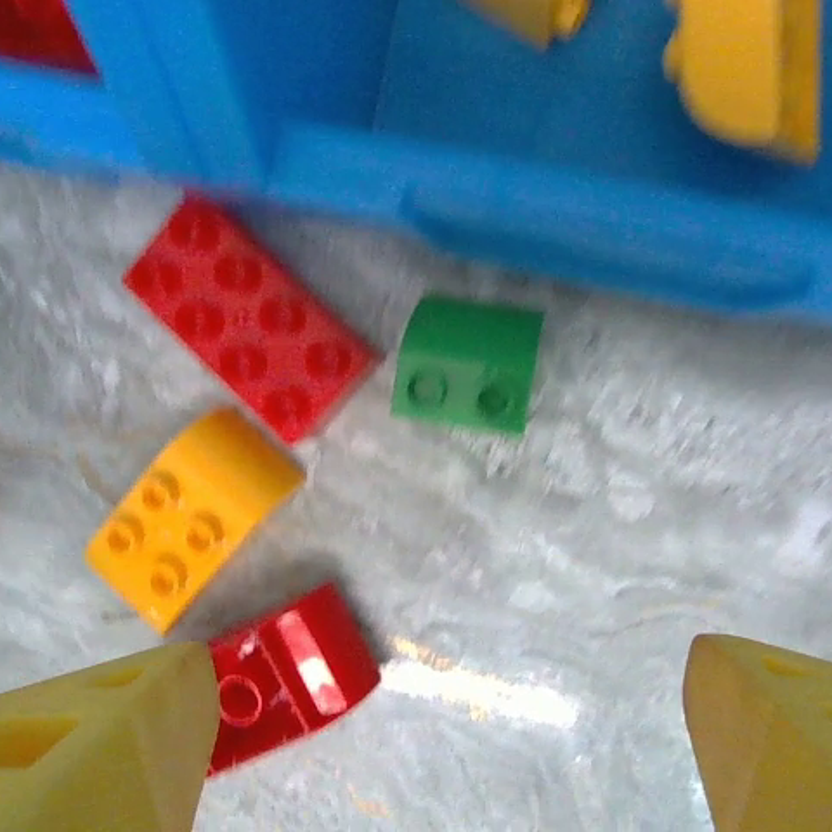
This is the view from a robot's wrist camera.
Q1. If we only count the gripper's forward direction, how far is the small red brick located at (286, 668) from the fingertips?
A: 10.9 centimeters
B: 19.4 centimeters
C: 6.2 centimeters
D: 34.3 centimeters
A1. C: 6.2 centimeters

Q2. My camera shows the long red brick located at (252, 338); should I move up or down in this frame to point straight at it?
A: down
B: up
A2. B: up

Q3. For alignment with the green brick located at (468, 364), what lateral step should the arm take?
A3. 0.5 centimeters to the right

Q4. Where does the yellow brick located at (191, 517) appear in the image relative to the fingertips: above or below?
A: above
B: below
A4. A: above

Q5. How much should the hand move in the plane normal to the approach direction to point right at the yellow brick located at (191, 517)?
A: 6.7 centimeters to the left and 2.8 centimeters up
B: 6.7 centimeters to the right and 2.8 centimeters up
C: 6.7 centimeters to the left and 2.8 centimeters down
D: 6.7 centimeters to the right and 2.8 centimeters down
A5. C: 6.7 centimeters to the left and 2.8 centimeters down

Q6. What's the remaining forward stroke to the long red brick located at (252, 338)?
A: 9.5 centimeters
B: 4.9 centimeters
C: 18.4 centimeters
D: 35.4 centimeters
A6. A: 9.5 centimeters

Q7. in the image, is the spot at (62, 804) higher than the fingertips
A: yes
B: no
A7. B: no

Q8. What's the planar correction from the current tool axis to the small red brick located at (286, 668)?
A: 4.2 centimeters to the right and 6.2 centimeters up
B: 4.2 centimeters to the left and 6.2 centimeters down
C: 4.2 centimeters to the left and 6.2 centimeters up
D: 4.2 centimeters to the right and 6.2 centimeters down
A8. B: 4.2 centimeters to the left and 6.2 centimeters down

